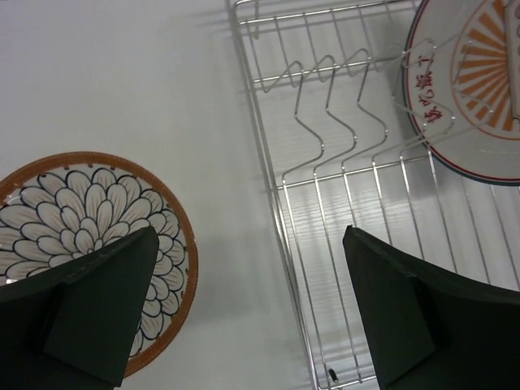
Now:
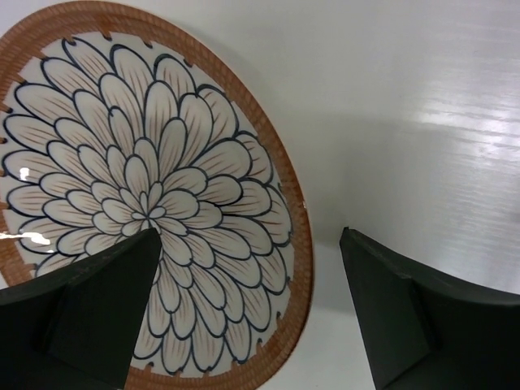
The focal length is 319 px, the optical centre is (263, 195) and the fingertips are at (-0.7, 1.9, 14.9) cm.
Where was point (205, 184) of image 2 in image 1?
[128, 229]
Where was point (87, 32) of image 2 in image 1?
[55, 168]
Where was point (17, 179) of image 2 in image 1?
out of view
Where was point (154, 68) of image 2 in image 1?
[92, 177]
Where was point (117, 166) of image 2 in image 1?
[69, 240]
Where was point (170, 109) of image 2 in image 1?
[101, 196]
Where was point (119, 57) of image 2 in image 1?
[71, 177]
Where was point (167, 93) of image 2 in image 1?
[99, 189]
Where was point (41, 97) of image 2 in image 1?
[14, 212]
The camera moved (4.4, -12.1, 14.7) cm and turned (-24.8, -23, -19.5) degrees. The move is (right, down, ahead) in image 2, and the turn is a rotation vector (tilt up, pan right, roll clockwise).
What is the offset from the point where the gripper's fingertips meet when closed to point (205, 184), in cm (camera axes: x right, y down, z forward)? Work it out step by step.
Match in image 1: (128, 229)
Lens distortion: small
Without the rotation = (128, 229) rotated by (24.8, 23, 19.5) degrees = (279, 65)
Disparity in y = 65 − 184 = -119 px
Pixels from centre = 65 − 195 = -130 px
Depth = (focal length × move down − pixels from centre × move ahead) ÷ disparity = (319 × (-12.1) − (-130) × 14.7) ÷ (-119) = (-3859.9 − (-1911)) ÷ (-119) = -1948.9 ÷ (-119) = 16.4 cm
Right of the camera = (x − centre x) × depth ÷ focal length = (205 − 263) × 16.4 ÷ 319 = -3.0 cm
Down from the camera = (y − centre y) × depth ÷ focal length = (184 − 195) × 16.4 ÷ 319 = -0.6 cm
Offset = (right, down, depth) − fingertips = (-3.0, -0.6, 16.4) − (-0.7, 1.9, 14.9) = (-2.3, -2.5, 1.5) cm
Is that point where the fingertips would close? no
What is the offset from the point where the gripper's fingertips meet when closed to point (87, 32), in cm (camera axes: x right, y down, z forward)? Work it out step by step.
Match in image 1: (55, 168)
Lens distortion: small
Without the rotation = (55, 168) rotated by (24.8, 23, 19.5) degrees = (230, -20)
Disparity in x = 230 − 87 = 143 px
Pixels from centre = 230 − 263 = -33 px
Depth = (focal length × move right − pixels from centre × move ahead) ÷ disparity = (319 × 4.4 − (-33) × 14.7) ÷ 143 = (1403.6 − (-485.1)) ÷ 143 = 1888.7 ÷ 143 = 13.2 cm
Right of the camera = (x − centre x) × depth ÷ focal length = (87 − 263) × 13.2 ÷ 319 = -7.3 cm
Down from the camera = (y − centre y) × depth ÷ focal length = (32 − 195) × 13.2 ÷ 319 = -6.7 cm
Offset = (right, down, depth) − fingertips = (-7.3, -6.7, 13.2) − (-0.7, 1.9, 14.9) = (-6.6, -8.6, -1.7) cm
Is that point where the fingertips would close? no
